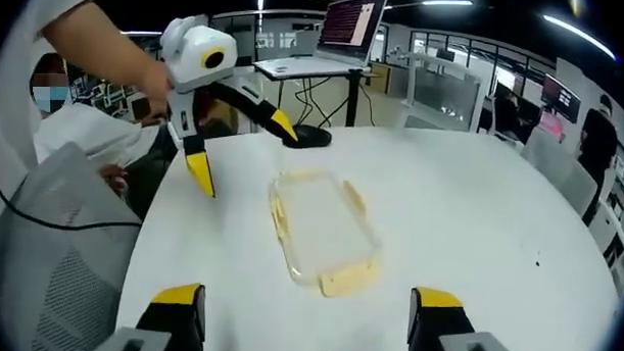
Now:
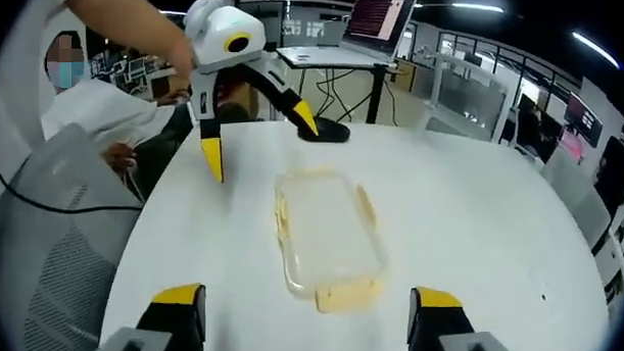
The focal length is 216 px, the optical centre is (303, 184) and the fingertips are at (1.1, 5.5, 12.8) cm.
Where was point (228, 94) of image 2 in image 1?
[205, 113]
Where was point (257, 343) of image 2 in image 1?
[261, 338]
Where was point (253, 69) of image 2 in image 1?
[228, 86]
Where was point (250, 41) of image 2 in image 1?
[225, 56]
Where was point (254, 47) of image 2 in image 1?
[228, 63]
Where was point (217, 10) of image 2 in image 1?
[191, 29]
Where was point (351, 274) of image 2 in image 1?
[349, 259]
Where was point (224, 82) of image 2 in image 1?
[199, 102]
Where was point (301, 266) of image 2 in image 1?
[302, 257]
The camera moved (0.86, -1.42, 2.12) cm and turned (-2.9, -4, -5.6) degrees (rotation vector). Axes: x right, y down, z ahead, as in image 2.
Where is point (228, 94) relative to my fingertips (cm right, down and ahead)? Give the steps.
In image 1: (205, 113)
Lens distortion: too large to triangulate
Depth by eye ≈ 24.2 cm
Right of the camera ≈ -9.4 cm
Down from the camera ≈ -11.3 cm
From the fingertips = (right, down, depth) − fingertips = (-9.4, -11.3, 24.2) − (1.1, 5.5, 12.8) = (-10.5, -16.8, 11.4) cm
Would the fingertips close on that exact spot? no
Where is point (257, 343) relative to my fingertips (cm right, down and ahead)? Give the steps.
In image 1: (261, 338)
Lens distortion: too large to triangulate
Depth by eye ≈ 14.1 cm
Right of the camera ≈ -3.8 cm
Down from the camera ≈ 13.3 cm
From the fingertips = (right, down, depth) − fingertips = (-3.8, 13.3, 14.1) − (1.1, 5.5, 12.8) = (-4.9, 7.8, 1.3) cm
Would the fingertips close on that exact spot? no
